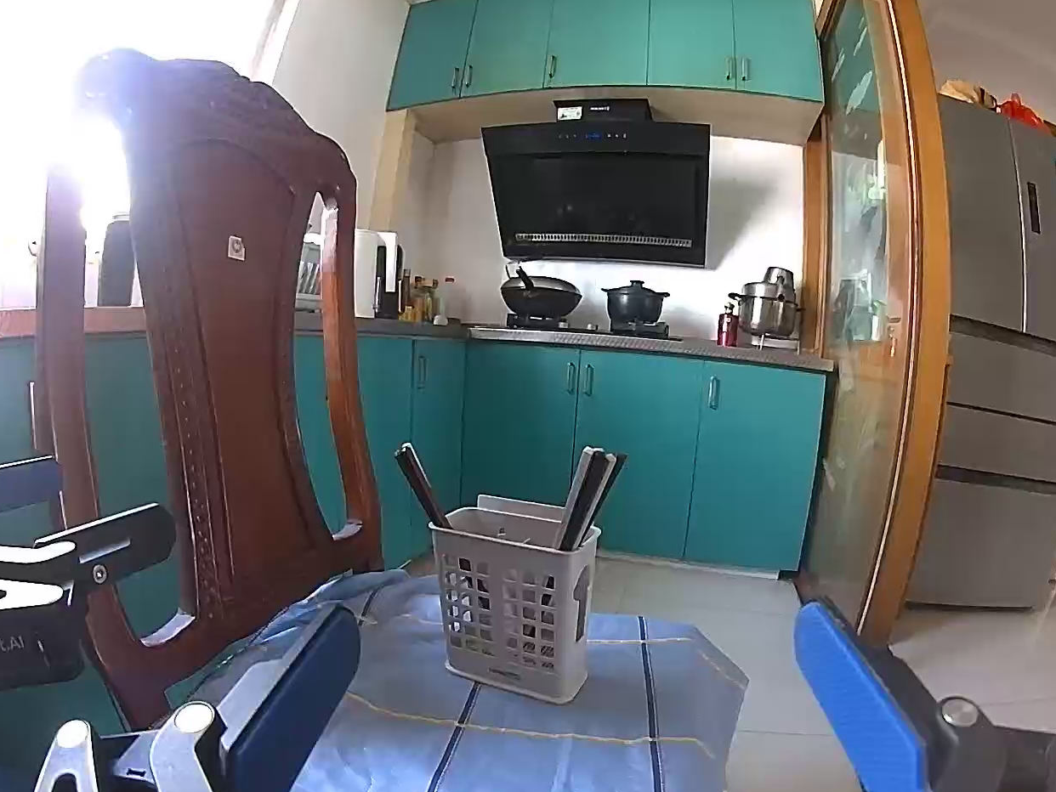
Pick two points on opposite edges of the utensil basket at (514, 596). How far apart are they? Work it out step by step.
Real size ≈ 18.4 cm
Edge pixels: (500, 687), (516, 500)
Size in pixels = √((516 − 500)² + (687 − 500)²) = 188 px
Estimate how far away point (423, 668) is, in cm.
48.2
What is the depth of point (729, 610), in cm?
154.8
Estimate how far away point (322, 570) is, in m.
0.512
